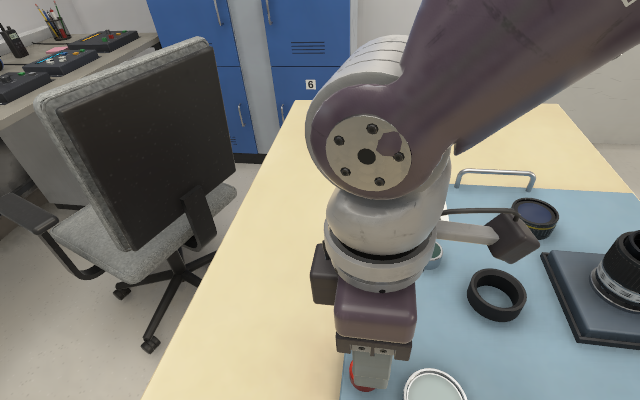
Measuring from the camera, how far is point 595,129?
2058 millimetres

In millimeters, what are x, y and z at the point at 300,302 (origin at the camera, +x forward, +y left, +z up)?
(426, 25, -129)

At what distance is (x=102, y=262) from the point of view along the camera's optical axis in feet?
3.24

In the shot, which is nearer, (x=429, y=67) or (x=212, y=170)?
(x=429, y=67)

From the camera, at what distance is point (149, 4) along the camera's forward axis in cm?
159.3

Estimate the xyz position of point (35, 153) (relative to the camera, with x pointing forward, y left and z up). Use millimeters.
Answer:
(1652, 1390, 227)

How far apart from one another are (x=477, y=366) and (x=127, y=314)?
4.670 ft

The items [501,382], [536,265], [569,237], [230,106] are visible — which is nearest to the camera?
[501,382]

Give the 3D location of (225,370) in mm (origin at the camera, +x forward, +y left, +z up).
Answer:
(366, 102, -185)

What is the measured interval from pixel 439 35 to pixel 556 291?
41.0cm

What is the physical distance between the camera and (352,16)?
1.58 m

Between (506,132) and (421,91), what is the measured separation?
700 mm

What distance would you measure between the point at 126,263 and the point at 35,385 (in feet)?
2.17

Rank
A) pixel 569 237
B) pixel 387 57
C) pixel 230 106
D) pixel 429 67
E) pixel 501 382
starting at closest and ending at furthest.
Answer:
pixel 429 67 < pixel 387 57 < pixel 501 382 < pixel 569 237 < pixel 230 106

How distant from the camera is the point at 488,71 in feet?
0.35

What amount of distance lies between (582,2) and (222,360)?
0.41 m

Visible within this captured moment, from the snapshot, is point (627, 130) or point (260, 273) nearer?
point (260, 273)

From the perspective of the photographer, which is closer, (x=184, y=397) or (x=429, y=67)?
(x=429, y=67)

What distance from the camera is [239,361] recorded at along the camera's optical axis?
1.223 feet

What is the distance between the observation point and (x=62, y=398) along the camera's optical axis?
113.6 cm

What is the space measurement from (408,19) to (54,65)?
1677 mm

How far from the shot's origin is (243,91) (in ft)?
5.91

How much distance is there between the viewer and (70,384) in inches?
46.06
